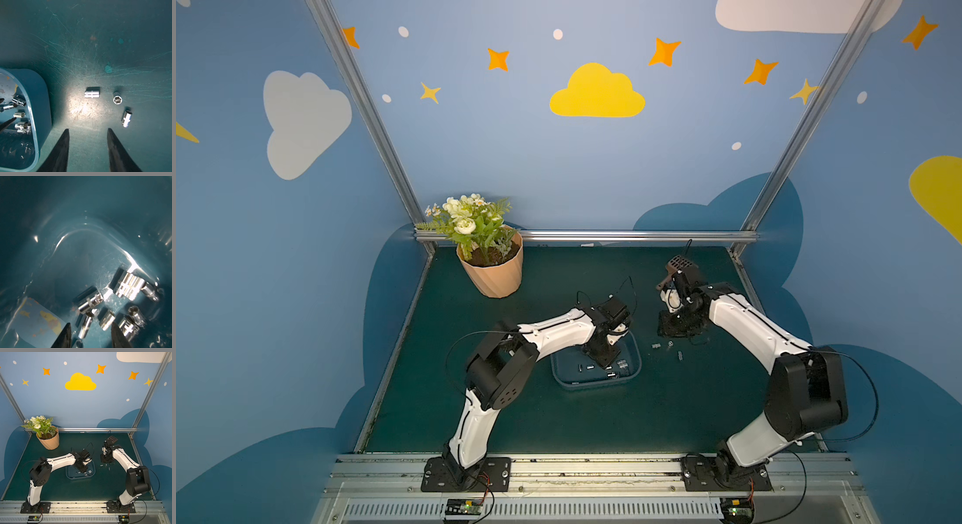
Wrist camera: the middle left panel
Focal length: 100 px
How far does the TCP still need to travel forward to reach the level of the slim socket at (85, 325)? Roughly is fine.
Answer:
9 millimeters in the pointing direction.
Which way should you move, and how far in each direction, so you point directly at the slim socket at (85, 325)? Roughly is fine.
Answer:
Needs 8 millimeters left and 21 millimeters down to point at the slim socket at (85, 325).
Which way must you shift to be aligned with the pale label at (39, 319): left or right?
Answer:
Left, no doubt.
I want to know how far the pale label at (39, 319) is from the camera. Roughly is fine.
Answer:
105 millimeters or so.
